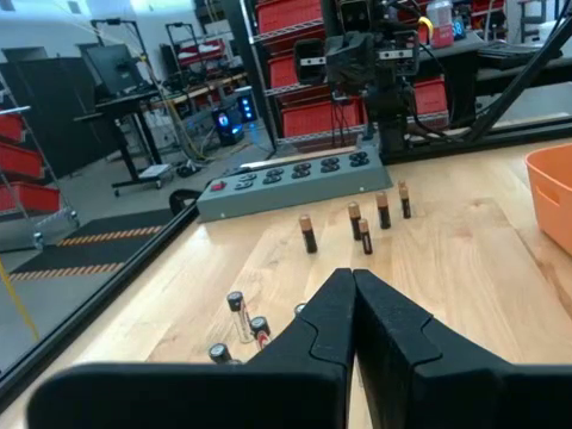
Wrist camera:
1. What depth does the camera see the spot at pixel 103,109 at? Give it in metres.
4.33 m
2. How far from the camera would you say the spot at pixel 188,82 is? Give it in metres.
5.09 m
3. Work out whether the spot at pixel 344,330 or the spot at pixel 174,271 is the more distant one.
the spot at pixel 174,271
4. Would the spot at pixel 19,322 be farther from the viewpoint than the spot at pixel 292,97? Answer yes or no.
no
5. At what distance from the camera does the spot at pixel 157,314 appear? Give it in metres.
0.47 m
